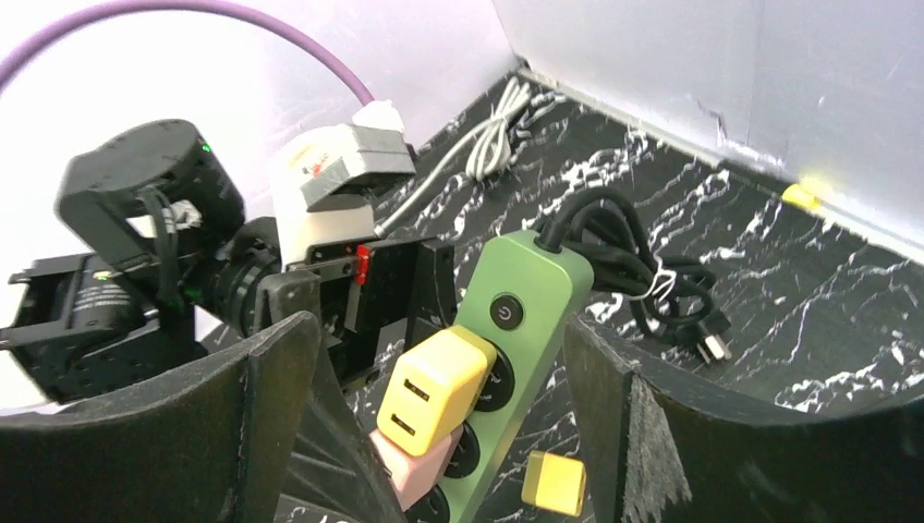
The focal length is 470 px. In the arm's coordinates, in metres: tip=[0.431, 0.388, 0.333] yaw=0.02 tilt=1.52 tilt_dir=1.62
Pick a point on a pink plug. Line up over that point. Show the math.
Pink plug: at (415, 473)
Going straight down, the gripper lands at: (610, 498)
Gap right in the picture ≈ -0.045 m
Gap up in the picture ≈ -0.026 m (as if seen from straight overhead; perspective puts the point's pixel above the landing spot)
Picture right, in the arm's axes = (cos(yaw), sin(yaw)) = (cos(0.02), sin(0.02)) = (1.000, 0.020)
Picture up, in the arm's axes = (-sin(yaw), cos(yaw)) = (-0.020, 1.000)
Move = gap right * picture right + gap up * picture up = -0.045 * (1.000, 0.020) + (-0.026) * (-0.020, 1.000) = (-0.044, -0.027) m
Target = tip + move = (0.431, 0.388) + (-0.044, -0.027) = (0.387, 0.361) m
Distance to move = sqrt((-0.044)^2 + (-0.027)^2) = 0.052 m
Lined up before moving (within 0.02 m)? 0.052 >= 0.02, so no
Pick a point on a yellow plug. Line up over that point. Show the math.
Yellow plug: at (440, 373)
Going straight down, the gripper lands at: (610, 498)
Gap right in the picture ≈ -0.018 m
Gap up in the picture ≈ 0.001 m
Picture right, in the arm's axes = (cos(yaw), sin(yaw)) = (cos(0.02), sin(0.02)) = (1.000, 0.020)
Picture up, in the arm's axes = (-sin(yaw), cos(yaw)) = (-0.020, 1.000)
Move = gap right * picture right + gap up * picture up = -0.018 * (1.000, 0.020) + 0.001 * (-0.020, 1.000) = (-0.018, 0.001) m
Target = tip + move = (0.431, 0.388) + (-0.018, 0.001) = (0.413, 0.389) m
Distance to move = sqrt((-0.018)^2 + 0.001^2) = 0.018 m
Lined up before moving (within 0.02 m)? 0.018 < 0.02, so yes
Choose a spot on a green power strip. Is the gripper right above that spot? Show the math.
Green power strip: at (527, 291)
Going straight down, the gripper lands at: (610, 498)
Gap right in the picture ≈ 0.017 m (as if seen from straight overhead; perspective puts the point's pixel left of the landing spot)
Gap up in the picture ≈ 0.039 m
Picture right, in the arm's axes = (cos(yaw), sin(yaw)) = (cos(0.02), sin(0.02)) = (1.000, 0.020)
Picture up, in the arm's axes = (-sin(yaw), cos(yaw)) = (-0.020, 1.000)
Move = gap right * picture right + gap up * picture up = 0.017 * (1.000, 0.020) + 0.039 * (-0.020, 1.000) = (0.016, 0.039) m
Target = tip + move = (0.431, 0.388) + (0.016, 0.039) = (0.447, 0.427) m
Distance to move = sqrt(0.016^2 + 0.039^2) = 0.042 m
Lined up (within 0.02 m)? 0.042 >= 0.02, so no
